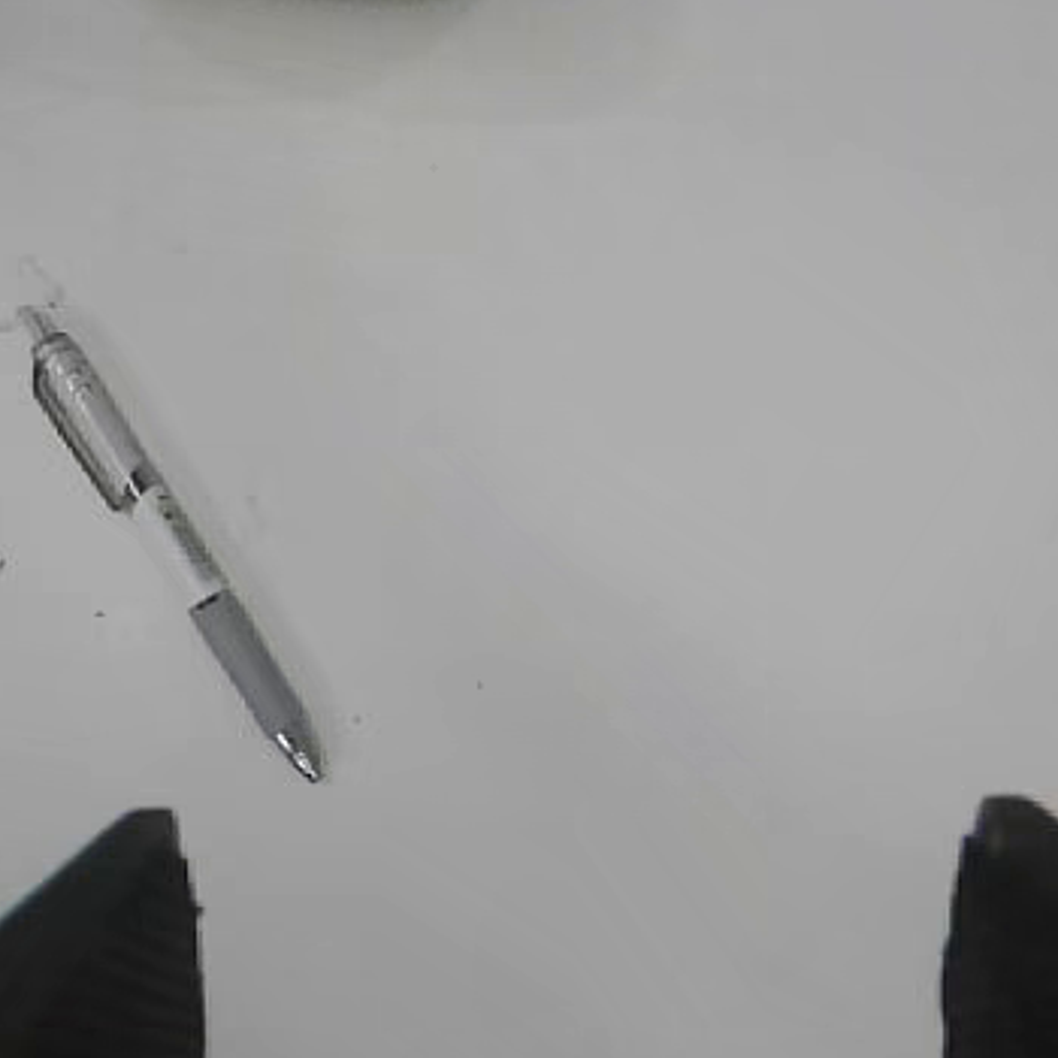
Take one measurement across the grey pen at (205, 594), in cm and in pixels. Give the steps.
Physical size ~ 15.0 cm
Opposite edges: (18, 313), (322, 769)
Apparent size = sqrt((322 - 18)**2 + (769 - 313)**2) = 548 px
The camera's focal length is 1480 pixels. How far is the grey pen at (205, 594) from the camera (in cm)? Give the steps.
Distance from the camera = focal length * physical size / apparent size = 1480 * 15.0 / 548 = 40.5 cm
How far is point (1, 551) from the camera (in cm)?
40.0
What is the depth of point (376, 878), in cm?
39.2
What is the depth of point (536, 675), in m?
0.40
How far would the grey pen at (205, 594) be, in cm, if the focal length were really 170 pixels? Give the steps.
Distance from the camera = focal length * physical size / apparent size = 170 * 15.0 / 548 = 4.7 cm
